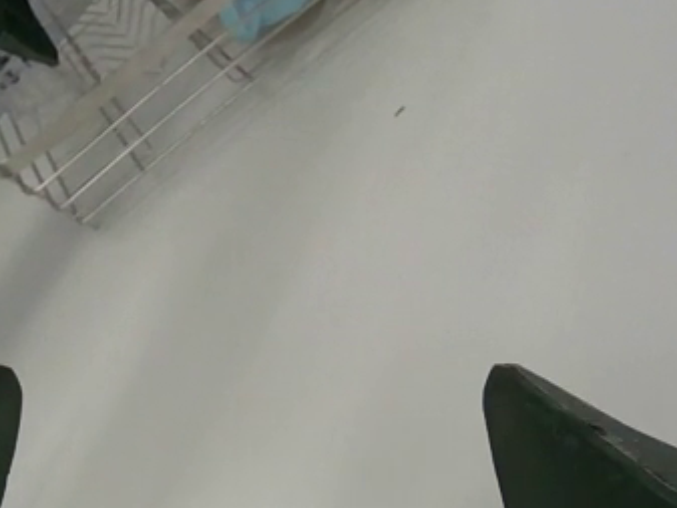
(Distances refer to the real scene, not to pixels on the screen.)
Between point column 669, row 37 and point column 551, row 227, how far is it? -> 5.8 inches
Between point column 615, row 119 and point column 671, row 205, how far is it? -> 2.8 inches
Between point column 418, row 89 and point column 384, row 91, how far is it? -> 1.1 inches
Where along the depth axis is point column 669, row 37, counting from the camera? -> 19.1 inches
